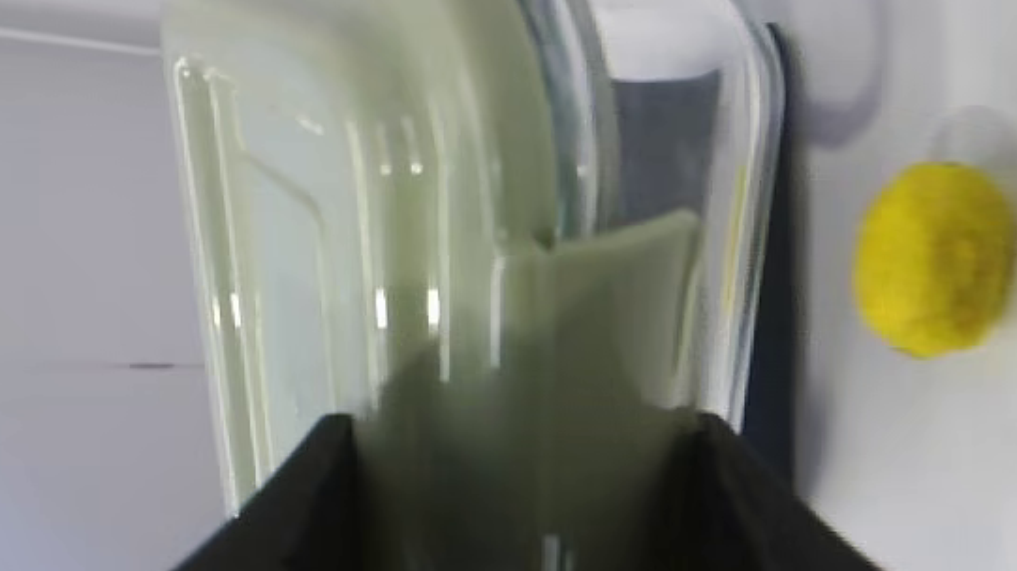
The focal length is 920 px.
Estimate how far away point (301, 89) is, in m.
0.11
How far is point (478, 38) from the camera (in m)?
0.09
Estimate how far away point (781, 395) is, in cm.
42.6
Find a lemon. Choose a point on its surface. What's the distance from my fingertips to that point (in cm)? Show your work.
Where the fingertips would meet: pixel (516, 474), depth ≈ 12.1 cm
Lemon: pixel (937, 254), depth ≈ 31.3 cm
Forward = object depth - fingertip depth = 31.3 - 12.1 = 19.2 cm
Right of the fingertips ≈ 14.0 cm
Down from the fingertips ≈ -3.5 cm
Distance = √(forward² + right² + down²) = √(19.2² + 14.0² + (-3.5)²) = 24.0 cm
